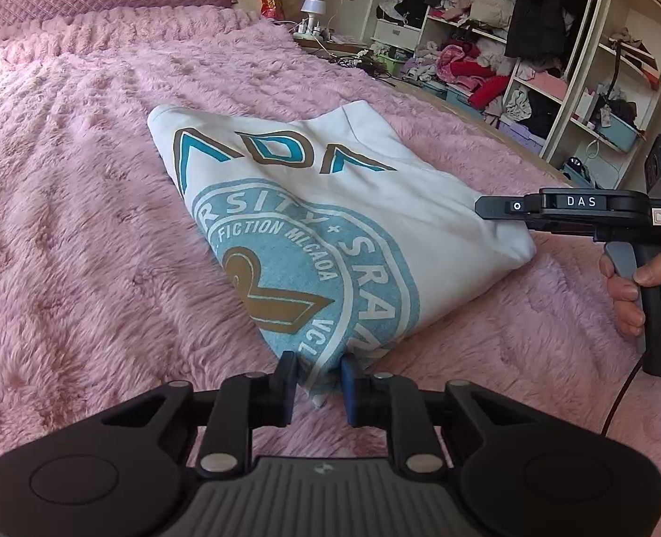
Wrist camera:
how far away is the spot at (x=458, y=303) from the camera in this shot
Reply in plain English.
Depth: 21.4 centimetres.

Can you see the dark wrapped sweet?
No

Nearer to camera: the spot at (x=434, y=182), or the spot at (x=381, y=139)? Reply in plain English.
The spot at (x=434, y=182) is nearer the lens.

